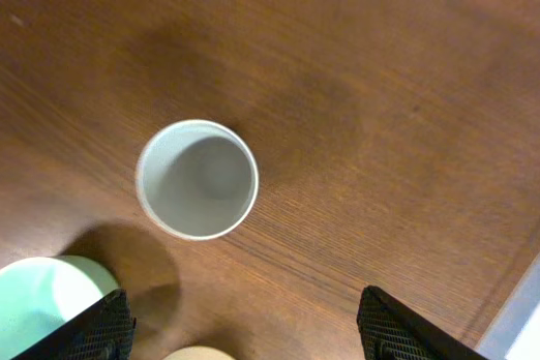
Operator: How far does the arm still need to advance before the fingertips are even with the cup at (42, 290)? Report lengths in mm. A rough figure will do.
Robot: 177
Operator: Can you see if the cup at (42, 290) is left of the fingertips?
Robot: yes
